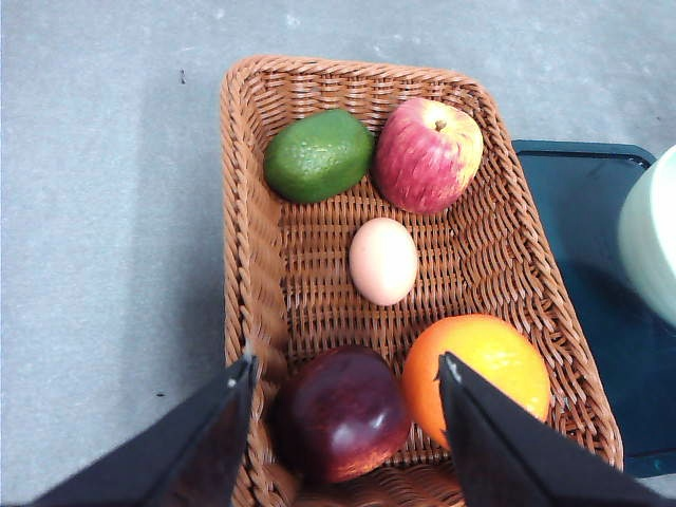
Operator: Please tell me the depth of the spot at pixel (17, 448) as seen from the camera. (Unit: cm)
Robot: 24.9 centimeters
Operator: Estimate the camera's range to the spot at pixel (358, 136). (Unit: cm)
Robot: 31.8 centimeters
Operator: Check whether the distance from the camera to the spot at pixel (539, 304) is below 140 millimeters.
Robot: No
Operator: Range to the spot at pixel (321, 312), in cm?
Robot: 30.8 centimeters
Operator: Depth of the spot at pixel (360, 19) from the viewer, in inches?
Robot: 18.8 inches
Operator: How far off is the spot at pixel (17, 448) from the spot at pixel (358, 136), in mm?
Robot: 261 millimeters
